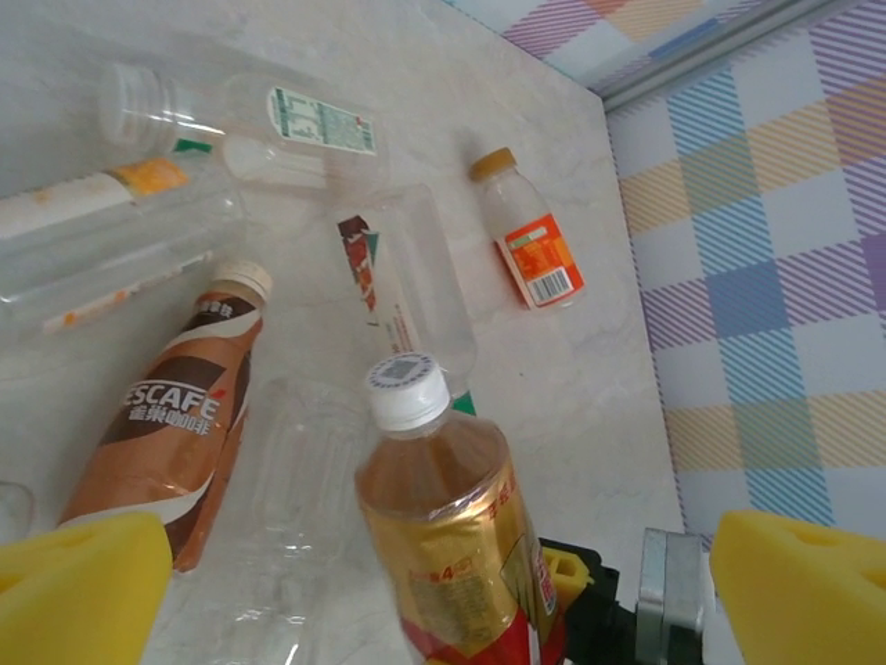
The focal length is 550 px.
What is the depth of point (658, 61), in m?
0.743
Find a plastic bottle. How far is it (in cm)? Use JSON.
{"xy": [438, 492], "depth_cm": 19.7}
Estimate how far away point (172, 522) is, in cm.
22.6
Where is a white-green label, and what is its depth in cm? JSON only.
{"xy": [302, 118], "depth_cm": 31.5}
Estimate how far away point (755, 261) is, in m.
0.702
